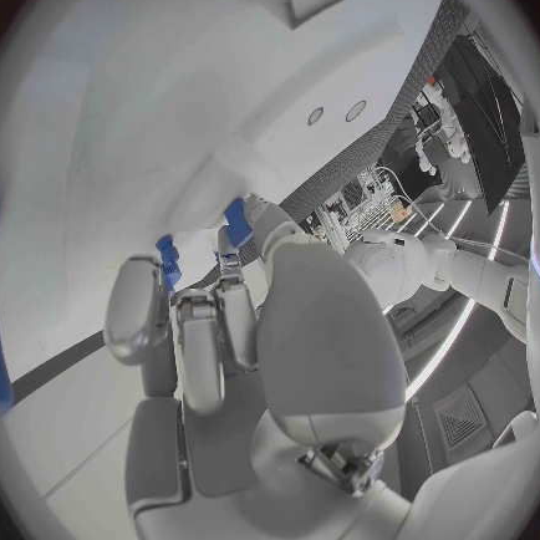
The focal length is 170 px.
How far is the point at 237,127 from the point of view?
0.243 feet

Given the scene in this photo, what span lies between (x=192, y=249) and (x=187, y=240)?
28mm

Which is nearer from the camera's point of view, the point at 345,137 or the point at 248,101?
the point at 248,101

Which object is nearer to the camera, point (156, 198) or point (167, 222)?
point (156, 198)

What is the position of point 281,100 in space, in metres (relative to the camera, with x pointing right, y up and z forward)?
(0.006, 0.072, 0.072)

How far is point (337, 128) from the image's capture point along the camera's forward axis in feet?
0.418

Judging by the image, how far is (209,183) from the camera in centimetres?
10.0

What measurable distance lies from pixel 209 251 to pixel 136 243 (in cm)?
13.2

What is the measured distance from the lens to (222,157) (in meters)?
0.087

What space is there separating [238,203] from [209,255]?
0.125 meters

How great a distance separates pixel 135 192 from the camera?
0.063 m

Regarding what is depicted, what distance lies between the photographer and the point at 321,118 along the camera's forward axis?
102 mm

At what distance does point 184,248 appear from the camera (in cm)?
15.6

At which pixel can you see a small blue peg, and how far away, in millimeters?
[235, 217], 132 millimeters

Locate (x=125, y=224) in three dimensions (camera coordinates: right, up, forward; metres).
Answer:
(-0.080, 0.020, 0.072)

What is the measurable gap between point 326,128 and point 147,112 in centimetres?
13.0

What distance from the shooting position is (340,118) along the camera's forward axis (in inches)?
4.44

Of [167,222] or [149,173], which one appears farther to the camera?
[167,222]
